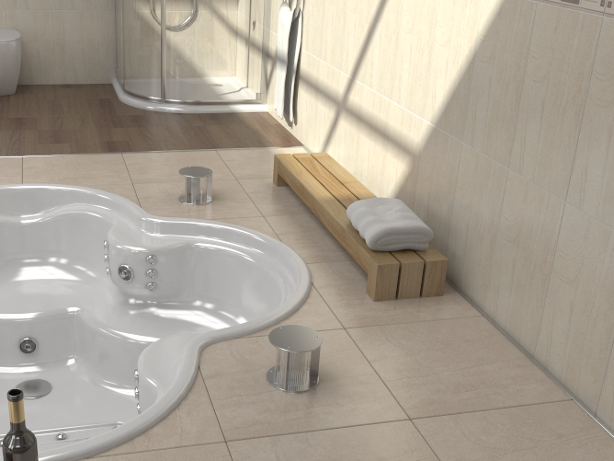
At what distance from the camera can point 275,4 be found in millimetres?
4918

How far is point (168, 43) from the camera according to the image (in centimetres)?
494

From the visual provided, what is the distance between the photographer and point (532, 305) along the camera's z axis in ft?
8.25

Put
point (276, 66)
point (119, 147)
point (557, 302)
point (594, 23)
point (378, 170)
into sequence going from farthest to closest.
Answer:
point (276, 66)
point (119, 147)
point (378, 170)
point (557, 302)
point (594, 23)

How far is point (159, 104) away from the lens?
508cm

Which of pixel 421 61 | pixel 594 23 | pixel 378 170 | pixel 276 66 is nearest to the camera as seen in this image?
pixel 594 23

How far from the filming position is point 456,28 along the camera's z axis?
9.41ft

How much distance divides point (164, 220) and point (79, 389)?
780mm

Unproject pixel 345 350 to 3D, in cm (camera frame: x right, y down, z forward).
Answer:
(11, 36, 248)

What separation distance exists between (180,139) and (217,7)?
93 centimetres

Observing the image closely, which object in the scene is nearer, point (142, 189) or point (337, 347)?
point (337, 347)

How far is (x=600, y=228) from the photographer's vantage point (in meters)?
2.20

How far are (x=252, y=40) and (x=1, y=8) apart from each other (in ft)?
5.71

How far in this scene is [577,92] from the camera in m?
2.26

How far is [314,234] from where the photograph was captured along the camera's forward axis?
3.34m

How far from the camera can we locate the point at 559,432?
2166 millimetres

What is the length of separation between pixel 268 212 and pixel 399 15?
970mm

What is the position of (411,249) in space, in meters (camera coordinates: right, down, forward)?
(0.36, 0.07, 2.89)

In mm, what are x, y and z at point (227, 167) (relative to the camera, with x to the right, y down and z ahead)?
(-400, -314, 4081)

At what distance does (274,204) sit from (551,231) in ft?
4.89

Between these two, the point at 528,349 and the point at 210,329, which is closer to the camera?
the point at 528,349

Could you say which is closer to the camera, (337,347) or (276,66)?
(337,347)

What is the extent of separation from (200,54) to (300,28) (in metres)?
0.80
